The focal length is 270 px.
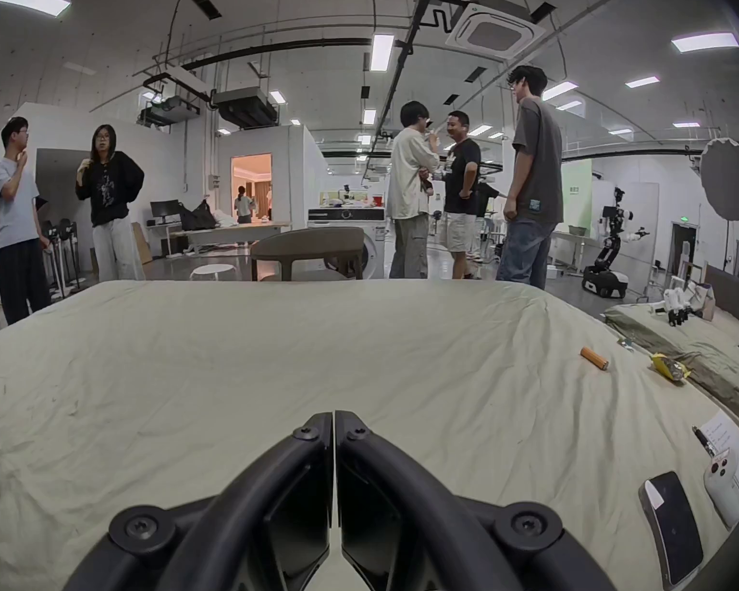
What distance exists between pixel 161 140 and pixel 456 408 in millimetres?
7488

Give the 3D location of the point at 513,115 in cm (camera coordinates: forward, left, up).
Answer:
(544.9, -385.2, 458.2)

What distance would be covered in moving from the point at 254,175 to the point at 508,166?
22.311 ft

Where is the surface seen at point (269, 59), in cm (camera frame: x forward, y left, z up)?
(518.4, 248.3, 641.5)

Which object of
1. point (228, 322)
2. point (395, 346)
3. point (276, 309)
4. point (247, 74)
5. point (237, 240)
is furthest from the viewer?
point (247, 74)

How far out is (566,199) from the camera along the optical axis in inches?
169.54

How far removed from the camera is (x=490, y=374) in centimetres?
43.4

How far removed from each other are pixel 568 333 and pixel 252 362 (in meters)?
0.74

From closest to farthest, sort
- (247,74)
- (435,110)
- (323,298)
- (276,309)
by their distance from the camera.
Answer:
(276,309) → (323,298) → (247,74) → (435,110)

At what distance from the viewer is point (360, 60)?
5821 millimetres

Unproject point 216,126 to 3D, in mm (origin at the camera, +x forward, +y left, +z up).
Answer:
(5457, 3852, 4475)

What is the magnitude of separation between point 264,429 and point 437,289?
73.6 cm

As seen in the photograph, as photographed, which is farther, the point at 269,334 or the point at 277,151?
the point at 277,151

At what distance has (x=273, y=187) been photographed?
6.36m

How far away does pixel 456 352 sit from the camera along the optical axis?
50.6 cm

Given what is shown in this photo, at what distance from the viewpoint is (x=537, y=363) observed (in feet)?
1.51

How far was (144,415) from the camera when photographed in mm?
273

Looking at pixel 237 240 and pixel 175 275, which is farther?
pixel 175 275

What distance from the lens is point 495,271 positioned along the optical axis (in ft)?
13.58

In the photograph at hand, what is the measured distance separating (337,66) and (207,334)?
8.73m

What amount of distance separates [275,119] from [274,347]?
7.28 m

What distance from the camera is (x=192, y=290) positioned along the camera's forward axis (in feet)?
2.77

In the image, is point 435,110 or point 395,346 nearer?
point 395,346
